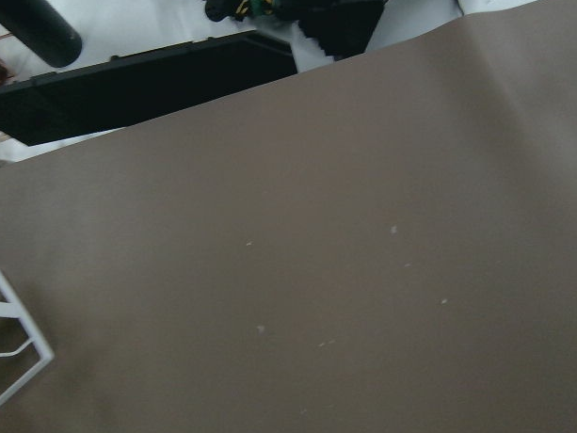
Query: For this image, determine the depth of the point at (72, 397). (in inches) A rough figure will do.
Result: 17 inches.
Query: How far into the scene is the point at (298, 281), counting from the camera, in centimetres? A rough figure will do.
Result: 42 centimetres.
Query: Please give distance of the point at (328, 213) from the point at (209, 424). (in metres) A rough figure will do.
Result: 0.23 metres.
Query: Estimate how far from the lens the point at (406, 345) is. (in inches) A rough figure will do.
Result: 15 inches.
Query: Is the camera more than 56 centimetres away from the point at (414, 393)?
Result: Nope.
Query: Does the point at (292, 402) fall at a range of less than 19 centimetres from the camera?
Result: Nope.
